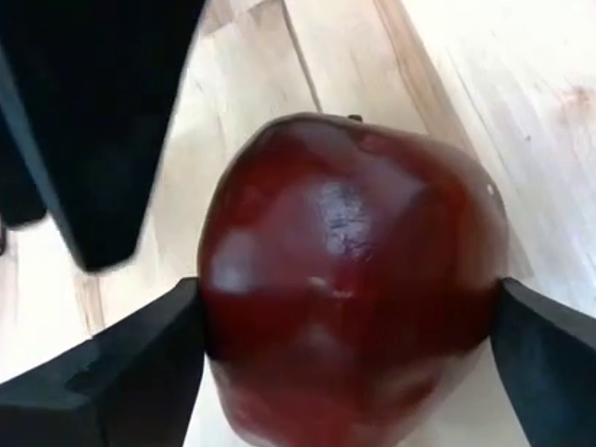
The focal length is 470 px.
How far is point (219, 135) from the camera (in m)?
0.186
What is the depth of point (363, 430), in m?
0.094
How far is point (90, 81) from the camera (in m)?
0.081
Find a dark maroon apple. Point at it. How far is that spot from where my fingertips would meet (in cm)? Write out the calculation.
Where the fingertips would meet: at (350, 299), depth: about 11.0 cm
Dark maroon apple: at (345, 286), depth: about 8.5 cm
Forward = object depth - fingertip depth = 8.5 - 11.0 = -2.5 cm
Right of the fingertips: about -0.3 cm
Down from the fingertips: about -0.7 cm
Total distance = sqrt(forward^2 + right^2 + down^2) = sqrt((-2.5)^2 + (-0.3)^2 + (-0.7)^2) = 2.6 cm
